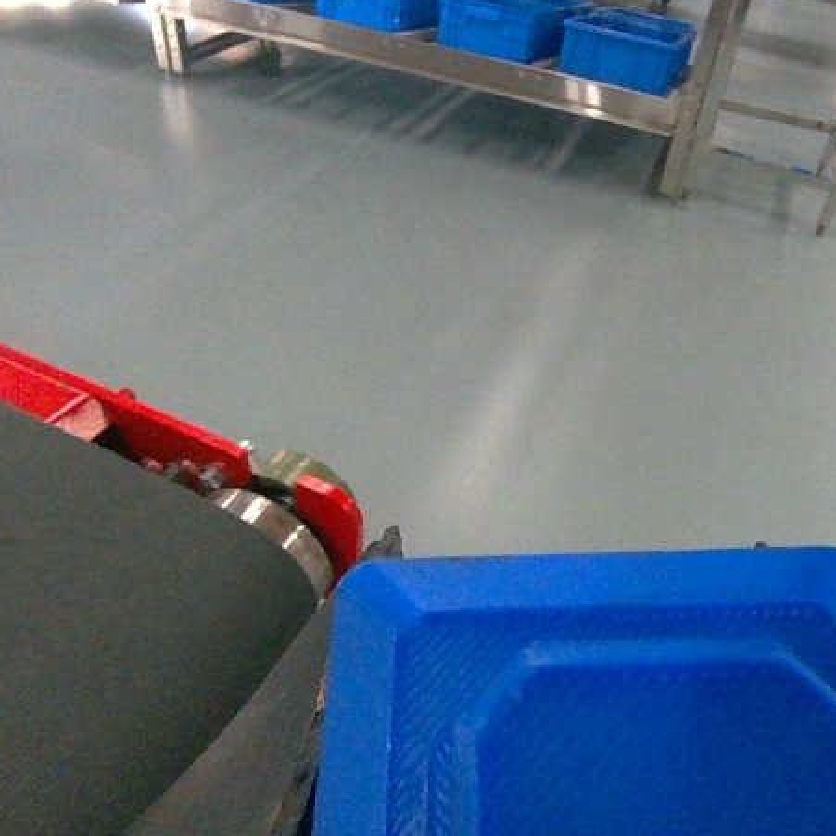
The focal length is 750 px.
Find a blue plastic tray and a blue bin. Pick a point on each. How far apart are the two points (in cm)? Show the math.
Blue plastic tray: pixel (671, 692), depth ≈ 6.1 cm
Blue bin: pixel (620, 47), depth ≈ 227.1 cm
Difference in the image plane ≈ 117.3 cm
Depth difference = 227.1 - 6.1 = 221.0 cm
Total distance = sqrt(difference in the image plane^2 + depth difference^2) = sqrt(117.3^2 + 221.0^2) = 250.2 cm
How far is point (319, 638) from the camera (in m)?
0.075
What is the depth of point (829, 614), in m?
0.064
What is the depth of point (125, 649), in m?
0.313
